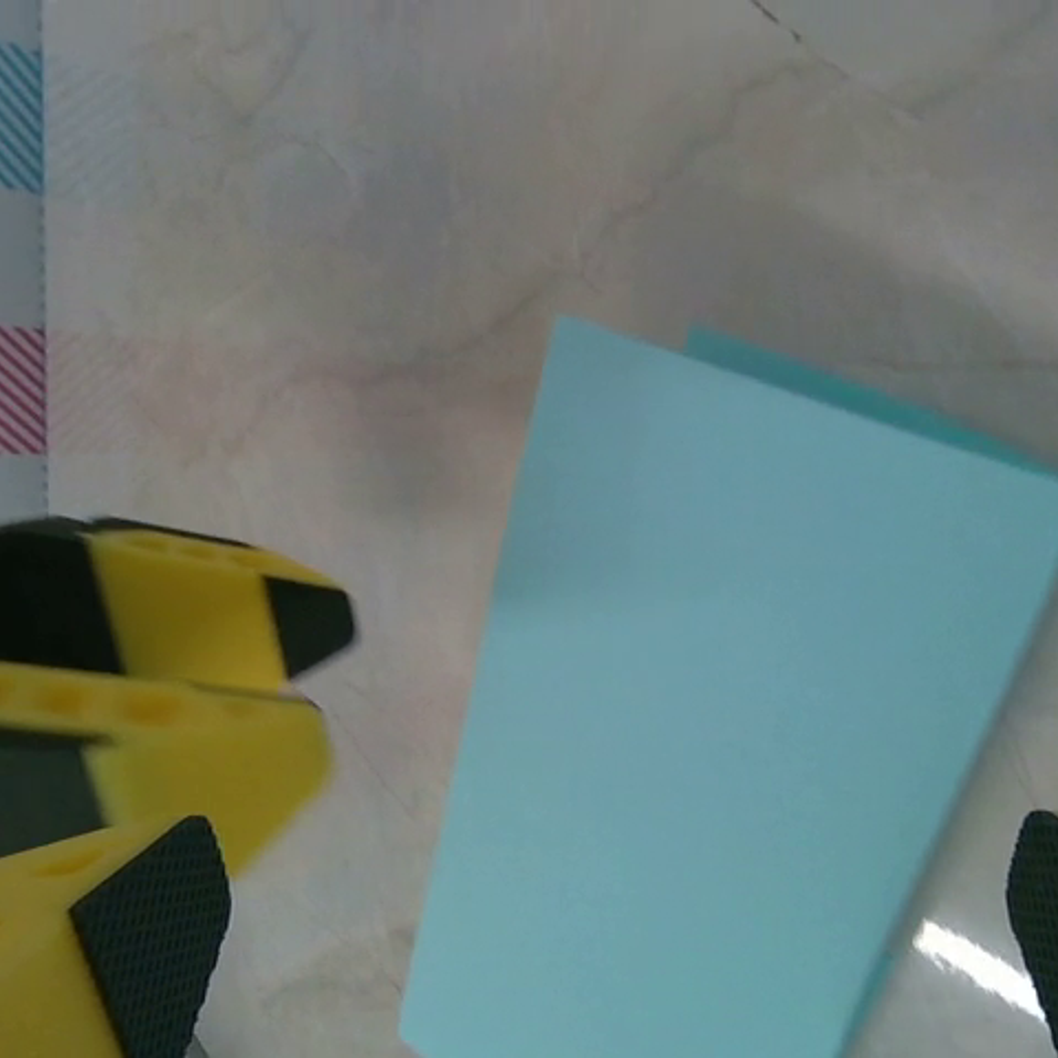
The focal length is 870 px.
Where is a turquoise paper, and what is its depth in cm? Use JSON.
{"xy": [772, 583], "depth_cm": 15.6}
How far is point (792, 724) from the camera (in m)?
0.160
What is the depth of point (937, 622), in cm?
14.5
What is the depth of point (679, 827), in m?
0.174
